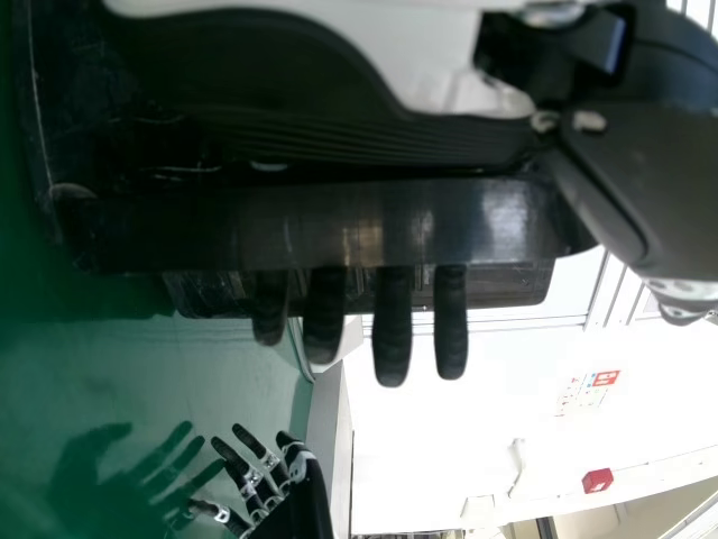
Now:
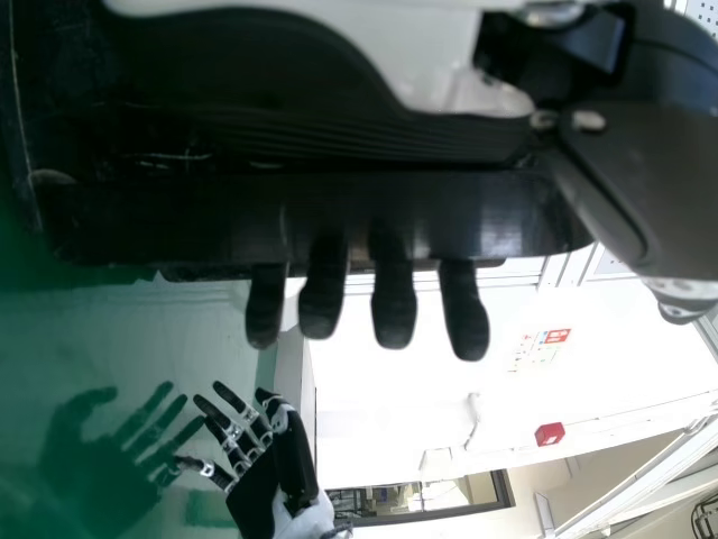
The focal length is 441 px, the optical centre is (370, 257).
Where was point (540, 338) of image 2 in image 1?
[587, 381]
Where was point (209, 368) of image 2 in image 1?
[231, 410]
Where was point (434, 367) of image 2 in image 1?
[478, 412]
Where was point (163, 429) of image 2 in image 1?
[179, 470]
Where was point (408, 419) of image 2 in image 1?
[451, 465]
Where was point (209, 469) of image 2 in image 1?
[224, 515]
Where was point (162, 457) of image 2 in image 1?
[177, 499]
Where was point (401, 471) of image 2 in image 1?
[442, 517]
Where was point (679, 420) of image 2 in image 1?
out of view
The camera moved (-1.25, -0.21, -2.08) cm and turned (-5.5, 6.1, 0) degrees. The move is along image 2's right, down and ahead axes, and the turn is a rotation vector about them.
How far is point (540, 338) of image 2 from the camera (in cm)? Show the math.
In image 1: (587, 381)
Lens distortion: too large to triangulate
Depth by eye ≈ 109.6 cm
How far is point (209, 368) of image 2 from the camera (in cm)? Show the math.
In image 1: (231, 410)
Lens distortion: too large to triangulate
Depth by eye ≈ 41.3 cm
